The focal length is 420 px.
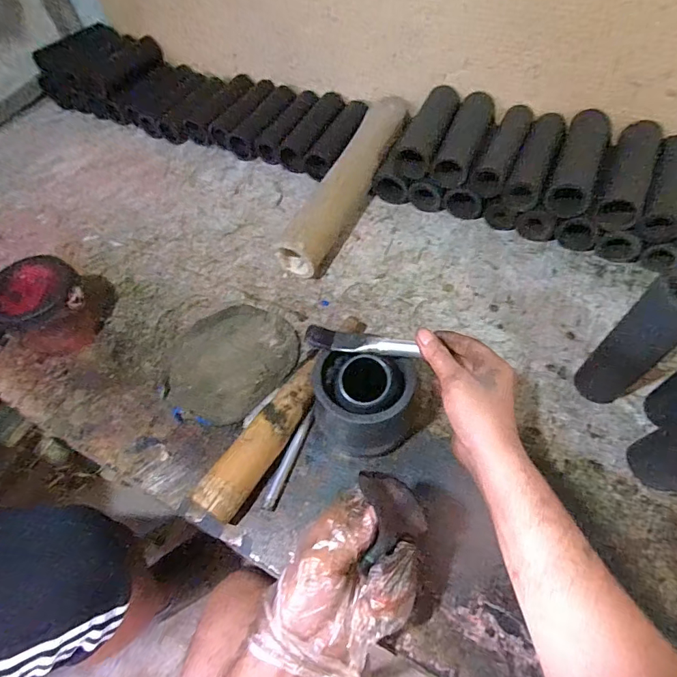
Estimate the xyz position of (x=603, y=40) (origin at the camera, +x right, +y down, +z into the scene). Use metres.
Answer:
(0.360, -0.405, 0.574)

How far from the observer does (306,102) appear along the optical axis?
2.694 ft

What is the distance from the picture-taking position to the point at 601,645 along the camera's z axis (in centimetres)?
26.1

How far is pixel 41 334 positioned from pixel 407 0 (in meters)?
0.73

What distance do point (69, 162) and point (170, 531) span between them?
31.04 inches

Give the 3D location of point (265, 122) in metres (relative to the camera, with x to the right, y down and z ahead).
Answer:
(-0.134, -0.399, 0.781)

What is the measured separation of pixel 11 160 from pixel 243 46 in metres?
0.53

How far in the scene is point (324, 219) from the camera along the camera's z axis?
2.010 feet

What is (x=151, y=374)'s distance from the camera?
0.56m

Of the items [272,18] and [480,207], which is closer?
[480,207]

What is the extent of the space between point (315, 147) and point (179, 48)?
47.6 centimetres

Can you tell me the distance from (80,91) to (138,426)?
2.811ft

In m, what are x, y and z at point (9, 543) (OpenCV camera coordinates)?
(-0.478, 0.298, 0.614)

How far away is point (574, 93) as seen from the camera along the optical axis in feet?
2.07

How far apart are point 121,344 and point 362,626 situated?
1.542 ft

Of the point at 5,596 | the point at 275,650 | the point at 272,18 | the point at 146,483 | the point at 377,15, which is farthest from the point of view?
the point at 272,18

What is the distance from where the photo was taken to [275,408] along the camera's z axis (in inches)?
18.69

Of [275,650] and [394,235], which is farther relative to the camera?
[394,235]

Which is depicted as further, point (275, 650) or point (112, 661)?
point (112, 661)

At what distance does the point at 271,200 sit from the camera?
749 mm

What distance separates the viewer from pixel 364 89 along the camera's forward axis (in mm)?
785

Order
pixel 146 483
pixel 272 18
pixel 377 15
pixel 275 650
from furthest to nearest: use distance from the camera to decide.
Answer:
pixel 272 18 → pixel 377 15 → pixel 146 483 → pixel 275 650

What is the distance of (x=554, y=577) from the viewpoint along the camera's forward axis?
0.950 ft
